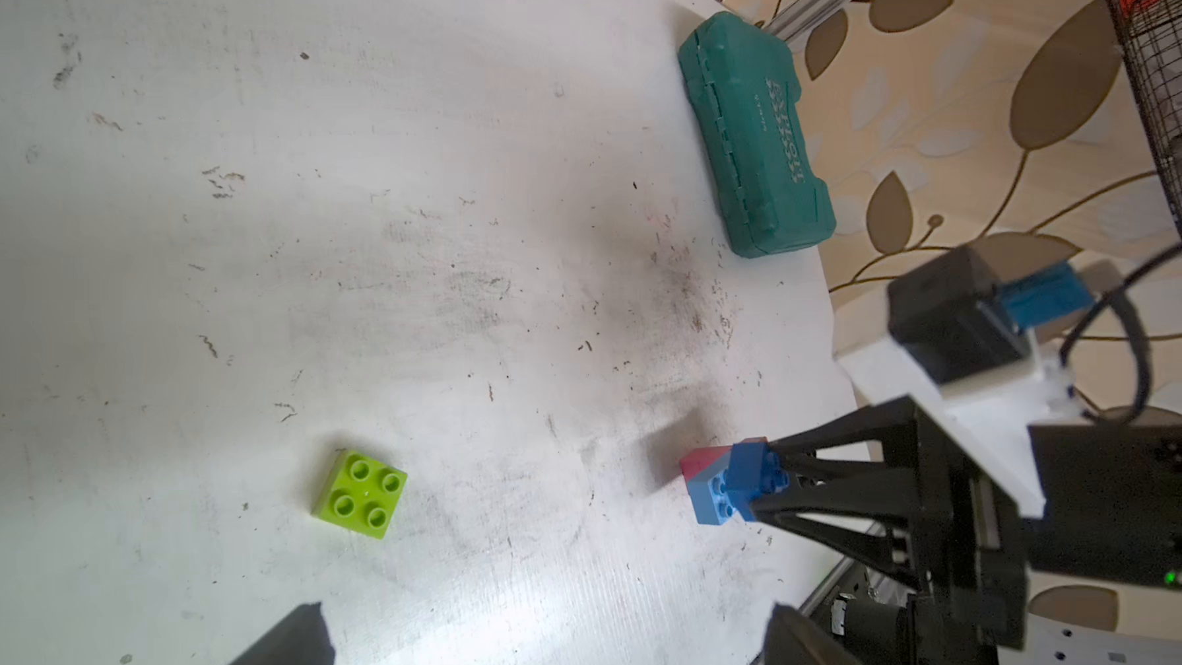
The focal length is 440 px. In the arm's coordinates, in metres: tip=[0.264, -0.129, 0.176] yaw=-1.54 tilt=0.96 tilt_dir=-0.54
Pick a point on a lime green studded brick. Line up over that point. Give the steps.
Lime green studded brick: at (357, 504)
Going straight down, the gripper lands at: (345, 569)
Gap right in the picture ≈ -0.003 m
Gap up in the picture ≈ 0.029 m
Picture right, in the arm's axes = (cos(yaw), sin(yaw)) = (cos(-1.54), sin(-1.54)) = (0.031, -1.000)
Picture up, in the arm's axes = (-sin(yaw), cos(yaw)) = (1.000, 0.031)
Move = gap right × picture right + gap up × picture up = -0.003 × (0.031, -1.000) + 0.029 × (1.000, 0.031) = (0.029, 0.004) m
New position = tip + move = (0.264, -0.129) + (0.029, 0.004) = (0.293, -0.125) m
Distance to move = √(0.029² + 0.004²) = 0.029 m
Lined up already (within 0.02 m)? 0.029 ≥ 0.02, so no
